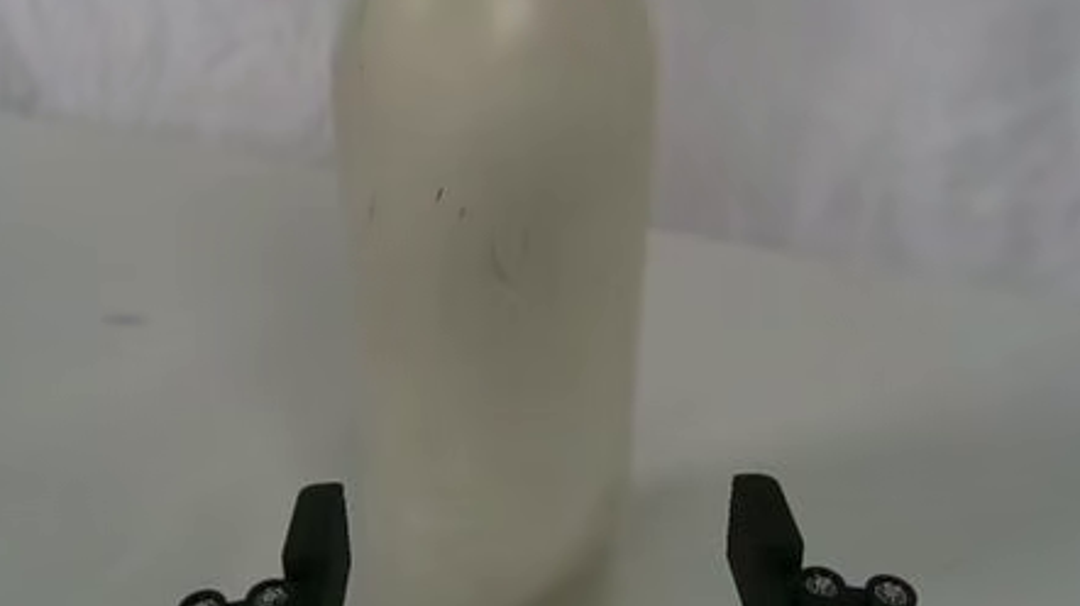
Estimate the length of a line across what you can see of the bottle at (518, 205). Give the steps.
Real span ≈ 6.2 cm
Edge pixels: (345, 205), (648, 205)
Apparent span = 648 − 345 = 303 px
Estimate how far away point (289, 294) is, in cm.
42.7
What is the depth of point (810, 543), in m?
0.29
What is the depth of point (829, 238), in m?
0.53
